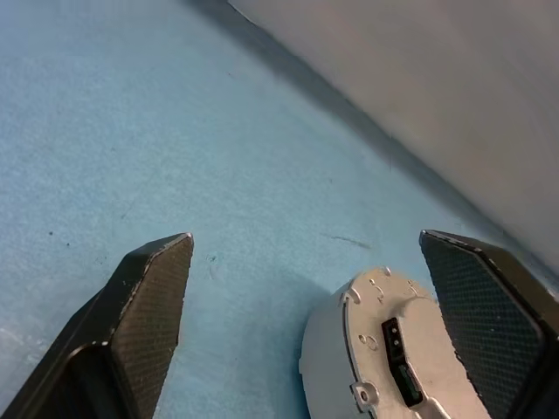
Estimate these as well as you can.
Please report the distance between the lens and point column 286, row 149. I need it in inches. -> About 10.8 in
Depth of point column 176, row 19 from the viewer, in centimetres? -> About 29.8 cm
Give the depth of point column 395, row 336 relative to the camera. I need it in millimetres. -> About 129 mm
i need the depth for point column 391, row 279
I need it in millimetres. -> About 160 mm
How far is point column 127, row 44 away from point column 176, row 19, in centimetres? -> About 9.3 cm
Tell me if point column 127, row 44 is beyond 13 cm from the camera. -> Yes
